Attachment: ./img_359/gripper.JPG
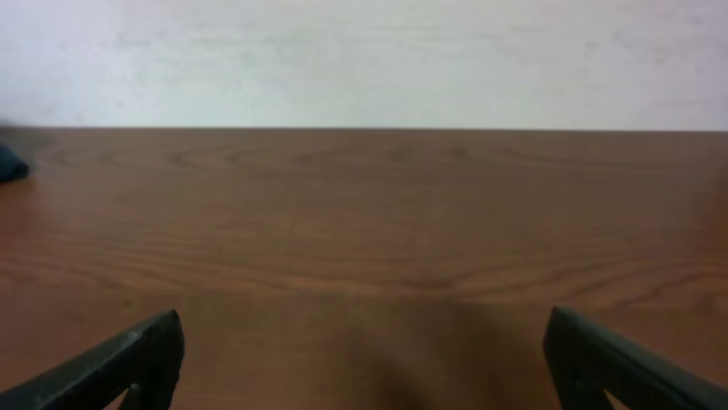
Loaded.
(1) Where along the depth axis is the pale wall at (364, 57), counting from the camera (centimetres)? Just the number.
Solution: 54.5
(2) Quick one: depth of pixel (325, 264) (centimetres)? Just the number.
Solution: 37.0
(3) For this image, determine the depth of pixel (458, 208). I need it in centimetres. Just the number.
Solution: 43.6
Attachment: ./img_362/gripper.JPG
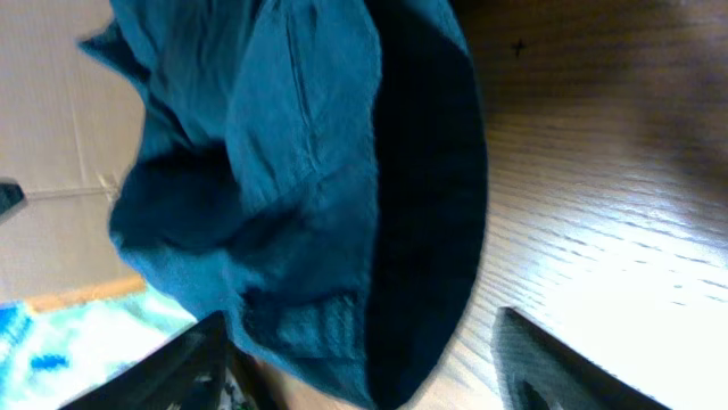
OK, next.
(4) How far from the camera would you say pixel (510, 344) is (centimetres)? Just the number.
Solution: 8.5
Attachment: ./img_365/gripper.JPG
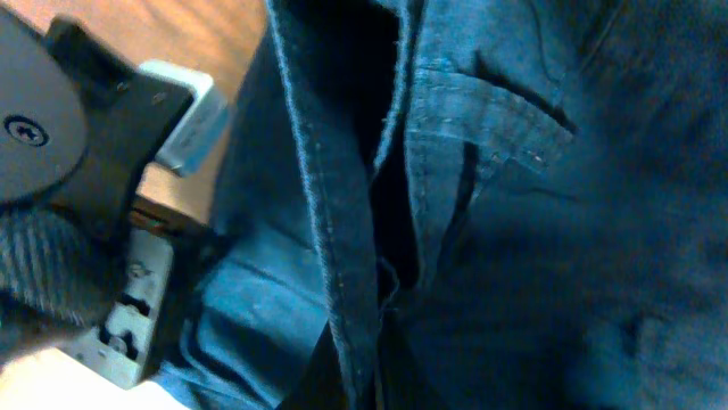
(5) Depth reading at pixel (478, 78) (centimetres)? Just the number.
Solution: 19.7
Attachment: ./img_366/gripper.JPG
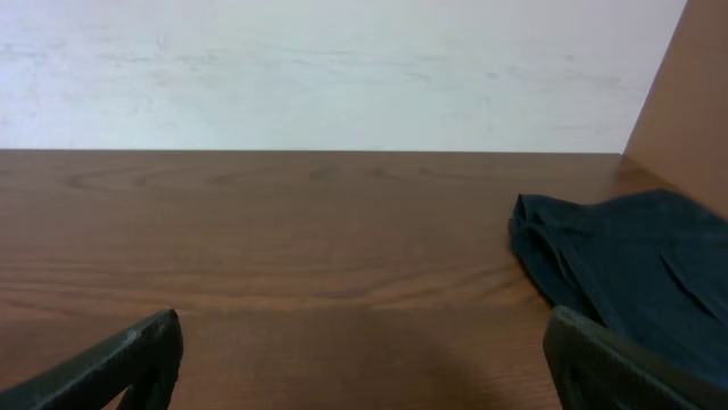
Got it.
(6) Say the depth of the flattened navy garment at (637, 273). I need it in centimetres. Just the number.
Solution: 33.8
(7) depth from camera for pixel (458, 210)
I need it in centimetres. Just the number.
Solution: 47.3
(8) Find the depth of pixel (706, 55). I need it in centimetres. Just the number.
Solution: 52.4
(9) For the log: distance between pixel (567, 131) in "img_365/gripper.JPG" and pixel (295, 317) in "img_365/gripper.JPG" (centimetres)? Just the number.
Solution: 18.9
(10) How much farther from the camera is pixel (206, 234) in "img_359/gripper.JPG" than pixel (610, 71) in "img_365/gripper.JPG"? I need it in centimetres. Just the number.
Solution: 22.0
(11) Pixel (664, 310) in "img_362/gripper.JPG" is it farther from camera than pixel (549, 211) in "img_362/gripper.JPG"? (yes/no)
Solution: no
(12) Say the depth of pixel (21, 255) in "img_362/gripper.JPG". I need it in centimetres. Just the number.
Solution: 67.4
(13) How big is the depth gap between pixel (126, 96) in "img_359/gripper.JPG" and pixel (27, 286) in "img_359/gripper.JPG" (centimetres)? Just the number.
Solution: 25.2
